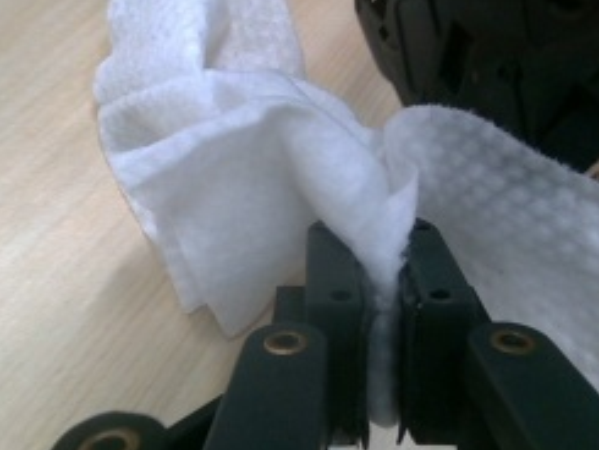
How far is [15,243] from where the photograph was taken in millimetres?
110

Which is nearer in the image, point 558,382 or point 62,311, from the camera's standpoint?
point 558,382

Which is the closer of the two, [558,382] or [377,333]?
[558,382]

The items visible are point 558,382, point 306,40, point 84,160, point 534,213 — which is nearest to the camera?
point 558,382

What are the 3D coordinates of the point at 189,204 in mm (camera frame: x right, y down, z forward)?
(-20, -4, 96)

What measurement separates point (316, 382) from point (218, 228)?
0.04m

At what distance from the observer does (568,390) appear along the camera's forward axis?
0.06m

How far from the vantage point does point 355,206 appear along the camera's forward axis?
88 millimetres

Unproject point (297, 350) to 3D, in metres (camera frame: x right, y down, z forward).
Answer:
(0.000, 0.016, 0.068)

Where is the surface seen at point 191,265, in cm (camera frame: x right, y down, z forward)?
(-2.0, 0.8, 10.1)

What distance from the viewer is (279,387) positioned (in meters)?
0.06

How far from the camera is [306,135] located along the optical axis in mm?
89

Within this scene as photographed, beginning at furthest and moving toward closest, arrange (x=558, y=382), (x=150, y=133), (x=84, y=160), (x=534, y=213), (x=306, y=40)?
1. (x=306, y=40)
2. (x=84, y=160)
3. (x=150, y=133)
4. (x=534, y=213)
5. (x=558, y=382)

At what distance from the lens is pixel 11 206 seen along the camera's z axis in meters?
0.11

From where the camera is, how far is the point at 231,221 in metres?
0.10

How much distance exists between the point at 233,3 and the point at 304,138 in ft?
0.17

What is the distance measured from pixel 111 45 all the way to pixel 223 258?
0.07 meters

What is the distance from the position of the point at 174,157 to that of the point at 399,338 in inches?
1.89

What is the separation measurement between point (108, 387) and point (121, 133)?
0.05 m

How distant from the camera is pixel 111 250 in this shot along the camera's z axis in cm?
11.8

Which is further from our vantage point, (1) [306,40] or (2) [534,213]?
(1) [306,40]

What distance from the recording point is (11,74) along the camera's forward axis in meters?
0.12
